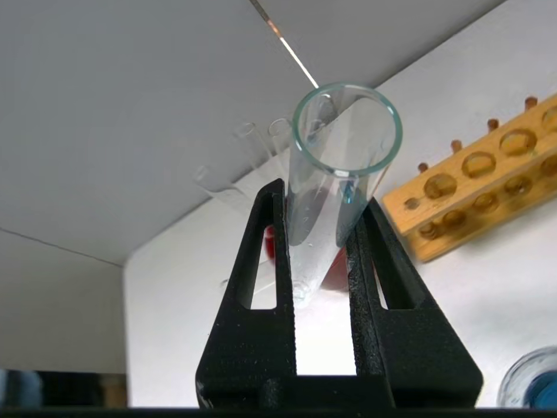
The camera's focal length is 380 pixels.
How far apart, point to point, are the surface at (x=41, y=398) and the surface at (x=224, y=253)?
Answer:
786 mm.
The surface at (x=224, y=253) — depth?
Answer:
490 mm.
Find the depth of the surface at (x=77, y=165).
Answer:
435 mm.
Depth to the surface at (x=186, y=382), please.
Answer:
447 mm.
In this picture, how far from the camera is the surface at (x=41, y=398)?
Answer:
927 mm.
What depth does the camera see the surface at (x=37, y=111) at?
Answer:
372 mm.
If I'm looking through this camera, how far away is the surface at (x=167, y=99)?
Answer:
402 mm.
